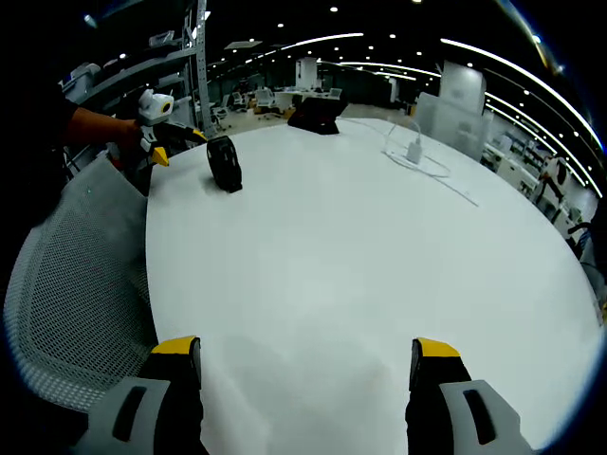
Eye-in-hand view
The camera's distance to the spot at x=374, y=374 comes out to 13 centimetres.
From the viewpoint of this photo, the spot at x=406, y=158 is 45 centimetres away.
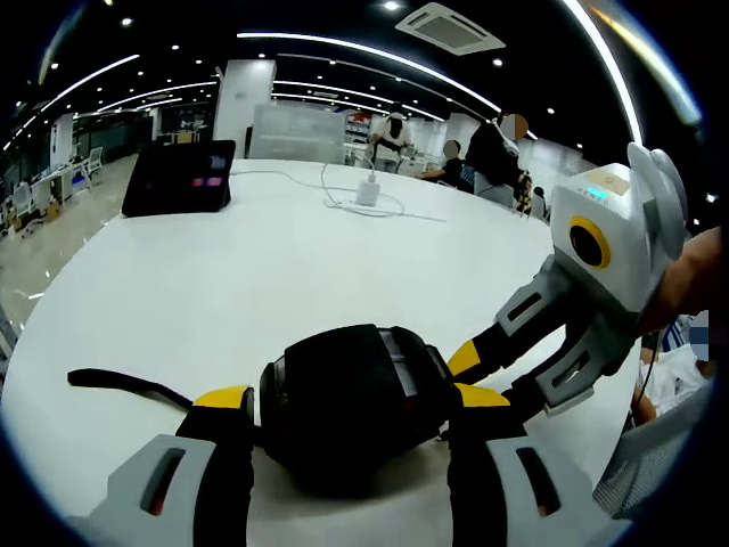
The camera's distance to the spot at x=252, y=234 comes out to 32 centimetres.
From the viewpoint of this photo, the spot at x=242, y=290 is 22 centimetres away.
